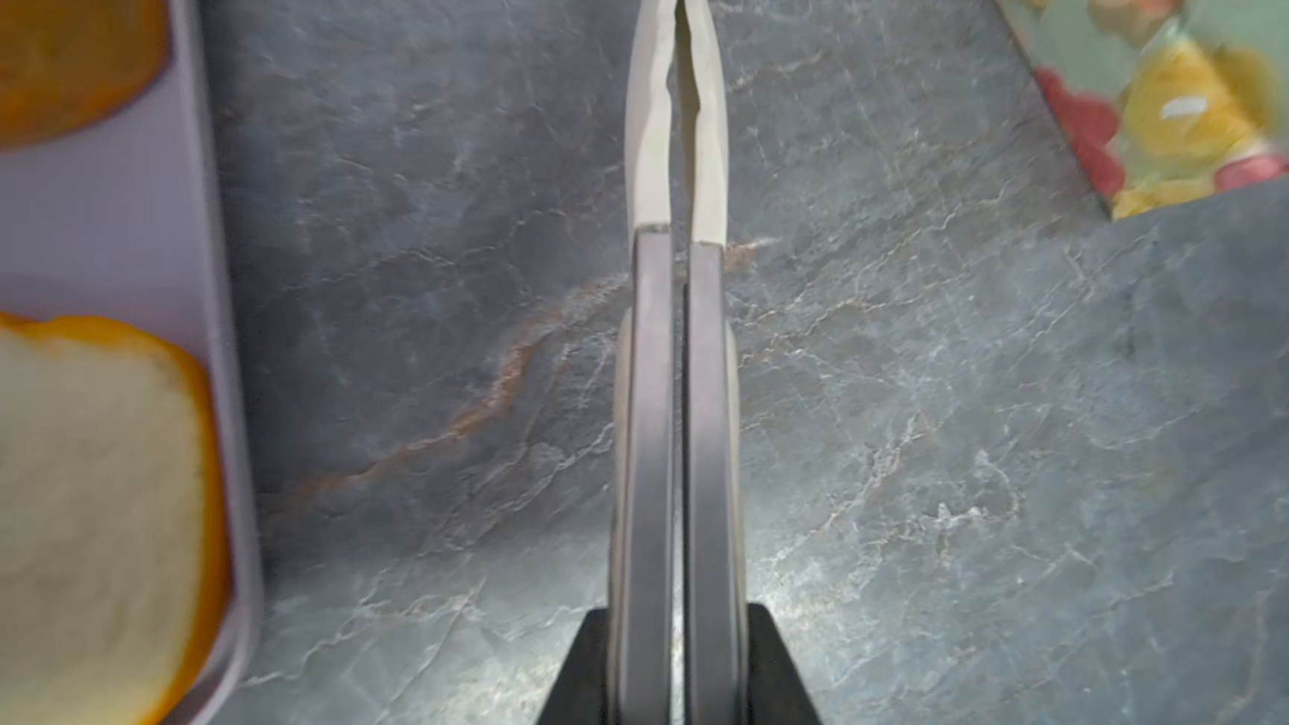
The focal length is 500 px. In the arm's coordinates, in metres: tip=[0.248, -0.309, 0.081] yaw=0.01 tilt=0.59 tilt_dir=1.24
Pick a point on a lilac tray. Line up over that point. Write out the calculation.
Lilac tray: at (82, 224)
Going straight down, the gripper lands at: (613, 544)
Error right in the picture: about -0.143 m
Error up in the picture: about 0.087 m
Picture right, in the arm's axes = (cos(yaw), sin(yaw)) = (cos(0.01), sin(0.01)) = (1.000, 0.010)
Picture up, in the arm's axes = (-sin(yaw), cos(yaw)) = (-0.010, 1.000)
Move = error right * picture right + error up * picture up = -0.143 * (1.000, 0.010) + 0.087 * (-0.010, 1.000) = (-0.144, 0.086) m
New position = tip + move = (0.248, -0.309) + (-0.144, 0.086) = (0.104, -0.223) m
Distance to move = sqrt((-0.144)^2 + 0.086^2) = 0.168 m
Lined up to begin with (within 0.02 m)? 0.168 >= 0.02, so no
